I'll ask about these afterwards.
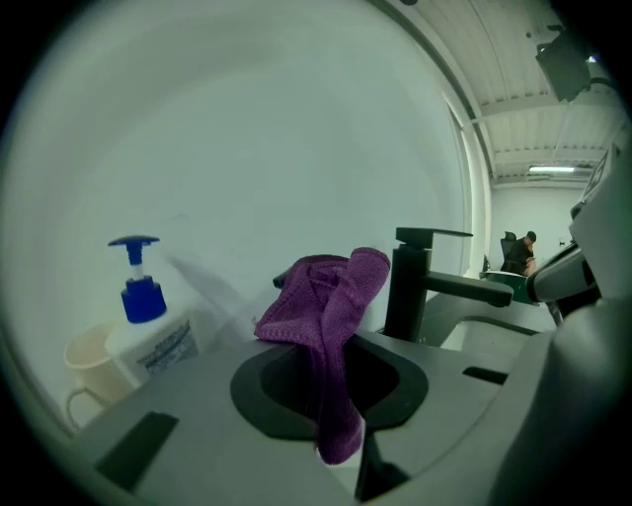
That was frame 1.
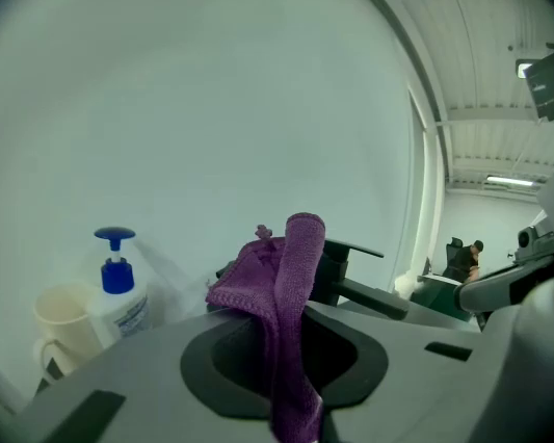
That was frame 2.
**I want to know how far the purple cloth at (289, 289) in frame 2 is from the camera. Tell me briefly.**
3.5 inches.

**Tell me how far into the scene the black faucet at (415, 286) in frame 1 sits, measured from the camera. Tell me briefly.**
6.5 inches, roughly.

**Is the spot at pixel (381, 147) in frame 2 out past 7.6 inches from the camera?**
Yep.

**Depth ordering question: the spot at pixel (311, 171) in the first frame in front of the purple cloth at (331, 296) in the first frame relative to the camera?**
Nope.

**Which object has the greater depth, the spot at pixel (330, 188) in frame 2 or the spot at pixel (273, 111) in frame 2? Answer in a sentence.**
The spot at pixel (330, 188) in frame 2 is further away.

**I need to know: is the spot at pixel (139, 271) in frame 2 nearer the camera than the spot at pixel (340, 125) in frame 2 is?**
Yep.

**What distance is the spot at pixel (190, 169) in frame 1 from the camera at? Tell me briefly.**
4.1 inches, roughly.

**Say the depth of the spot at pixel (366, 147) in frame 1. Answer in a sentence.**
Its depth is about 7.9 inches.

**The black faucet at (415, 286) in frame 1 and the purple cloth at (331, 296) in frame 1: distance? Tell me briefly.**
Just about 5.2 inches.

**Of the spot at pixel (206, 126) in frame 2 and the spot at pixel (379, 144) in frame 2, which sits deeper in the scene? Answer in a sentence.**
That would be the spot at pixel (379, 144) in frame 2.

